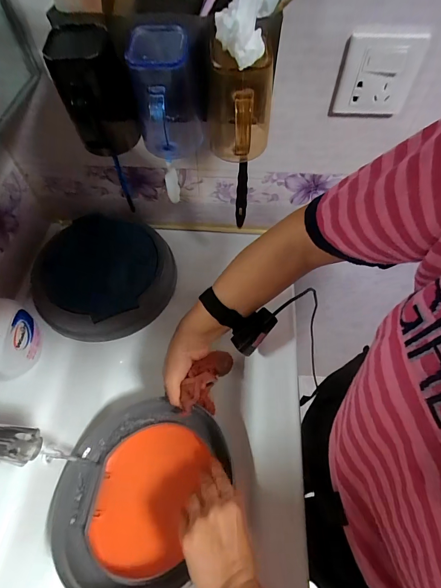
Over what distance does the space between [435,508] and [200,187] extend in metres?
0.515

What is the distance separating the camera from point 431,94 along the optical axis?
41.4 cm

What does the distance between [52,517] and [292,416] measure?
0.351 m

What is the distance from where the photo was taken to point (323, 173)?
1.725 feet

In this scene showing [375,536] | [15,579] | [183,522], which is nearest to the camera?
[375,536]

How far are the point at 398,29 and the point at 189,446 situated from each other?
589 mm

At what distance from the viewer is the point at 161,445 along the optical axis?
492 mm

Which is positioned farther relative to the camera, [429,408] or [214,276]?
[214,276]

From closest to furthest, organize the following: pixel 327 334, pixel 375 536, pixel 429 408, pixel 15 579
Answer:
pixel 429 408, pixel 375 536, pixel 15 579, pixel 327 334

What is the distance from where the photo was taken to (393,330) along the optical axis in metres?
0.264

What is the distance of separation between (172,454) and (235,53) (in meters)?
0.488

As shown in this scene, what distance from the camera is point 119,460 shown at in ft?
1.623

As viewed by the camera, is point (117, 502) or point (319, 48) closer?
point (319, 48)

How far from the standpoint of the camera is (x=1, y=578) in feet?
1.423

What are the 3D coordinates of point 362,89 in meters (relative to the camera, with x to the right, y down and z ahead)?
(0.179, -0.258, 0.414)

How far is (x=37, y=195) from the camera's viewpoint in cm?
60.0

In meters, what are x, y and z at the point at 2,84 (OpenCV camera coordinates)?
(-0.302, -0.291, 0.455)

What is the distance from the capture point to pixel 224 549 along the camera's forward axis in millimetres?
326

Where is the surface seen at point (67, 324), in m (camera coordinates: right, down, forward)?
(-0.236, 0.047, 0.504)

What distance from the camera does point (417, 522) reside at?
0.223m

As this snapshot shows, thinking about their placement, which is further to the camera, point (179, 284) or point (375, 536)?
point (179, 284)

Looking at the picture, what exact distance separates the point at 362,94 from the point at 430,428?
0.401m

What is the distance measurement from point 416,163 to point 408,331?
12.7 cm
